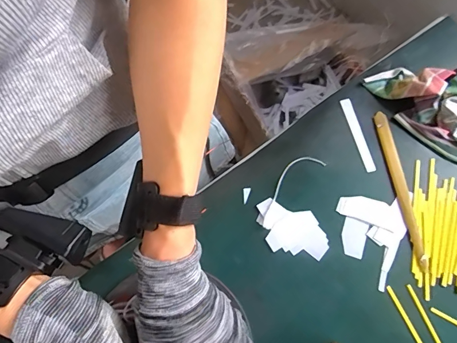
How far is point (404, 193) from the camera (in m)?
0.495
